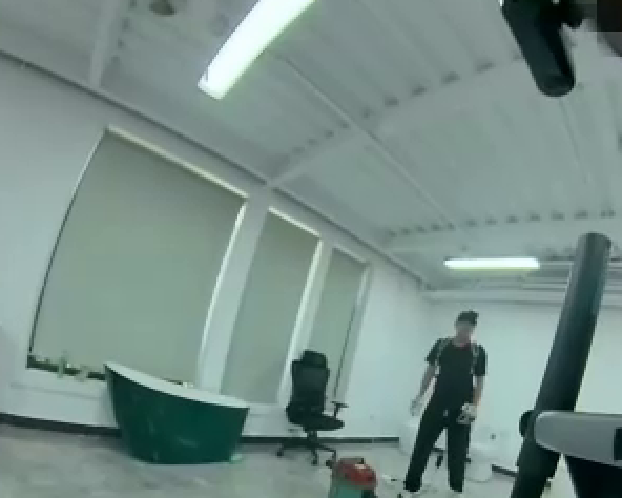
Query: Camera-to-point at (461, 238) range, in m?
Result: 3.68 m
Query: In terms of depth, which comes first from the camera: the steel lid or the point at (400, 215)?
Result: not in view
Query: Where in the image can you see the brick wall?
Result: no brick wall in view
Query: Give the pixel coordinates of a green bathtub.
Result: (177, 410)
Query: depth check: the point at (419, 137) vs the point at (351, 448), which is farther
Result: the point at (351, 448)
